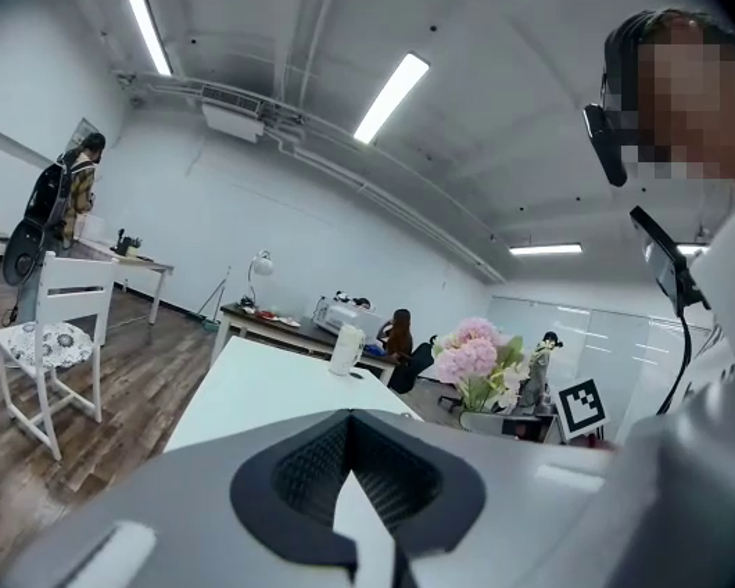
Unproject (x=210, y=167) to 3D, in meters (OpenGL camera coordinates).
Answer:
(-2.480, 2.107, -2.581)

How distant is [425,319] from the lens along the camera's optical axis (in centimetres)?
429.8

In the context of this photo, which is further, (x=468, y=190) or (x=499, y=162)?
(x=468, y=190)

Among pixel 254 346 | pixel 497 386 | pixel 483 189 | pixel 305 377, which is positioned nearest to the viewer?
pixel 497 386

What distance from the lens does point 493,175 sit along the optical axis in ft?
10.03

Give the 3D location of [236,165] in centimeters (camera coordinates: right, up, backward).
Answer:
(-207.8, 213.3, -275.9)

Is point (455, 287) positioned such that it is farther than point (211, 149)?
Yes

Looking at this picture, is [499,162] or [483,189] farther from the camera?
[483,189]

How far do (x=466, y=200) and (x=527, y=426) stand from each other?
466.4cm

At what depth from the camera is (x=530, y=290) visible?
405.9 cm

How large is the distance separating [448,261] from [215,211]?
15.044ft

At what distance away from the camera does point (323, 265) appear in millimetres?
3433

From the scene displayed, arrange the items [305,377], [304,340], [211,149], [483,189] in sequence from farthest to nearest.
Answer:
[483,189], [211,149], [304,340], [305,377]

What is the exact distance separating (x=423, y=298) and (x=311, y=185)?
9.957ft

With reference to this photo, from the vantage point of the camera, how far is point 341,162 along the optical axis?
10.695 feet

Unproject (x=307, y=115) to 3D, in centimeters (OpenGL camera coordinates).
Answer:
(-69.9, 222.2, -210.2)

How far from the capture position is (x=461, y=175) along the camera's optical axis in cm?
332.1

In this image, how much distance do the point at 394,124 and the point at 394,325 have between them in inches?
118.72

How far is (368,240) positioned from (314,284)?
1.27 meters

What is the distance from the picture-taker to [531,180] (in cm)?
274.4

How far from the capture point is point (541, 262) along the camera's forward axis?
403.7 cm

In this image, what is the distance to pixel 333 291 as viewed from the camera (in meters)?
3.51

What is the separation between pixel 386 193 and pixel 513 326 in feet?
12.53
